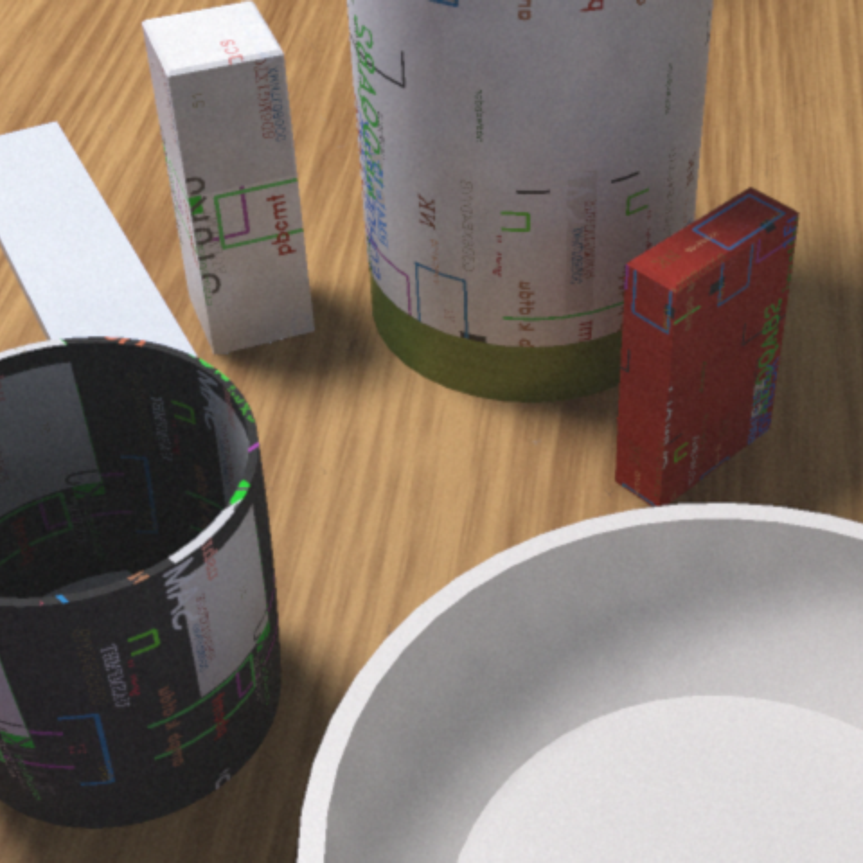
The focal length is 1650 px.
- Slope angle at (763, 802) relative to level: 0°
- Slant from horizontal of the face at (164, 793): 86°
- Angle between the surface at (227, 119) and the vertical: 0°
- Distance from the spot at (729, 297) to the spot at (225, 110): 4.0 inches
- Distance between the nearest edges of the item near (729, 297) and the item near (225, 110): 3.1 inches
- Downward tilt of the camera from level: 43°
